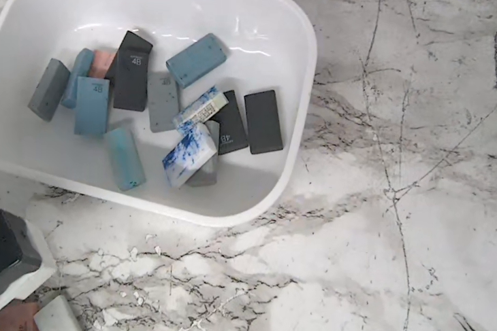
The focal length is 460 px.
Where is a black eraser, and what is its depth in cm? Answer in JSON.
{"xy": [259, 103], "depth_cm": 36.2}
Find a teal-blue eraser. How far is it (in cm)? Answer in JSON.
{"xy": [92, 89], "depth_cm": 37.1}
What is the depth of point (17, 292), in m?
0.253
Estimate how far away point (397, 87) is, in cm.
36.1
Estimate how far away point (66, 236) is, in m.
0.365
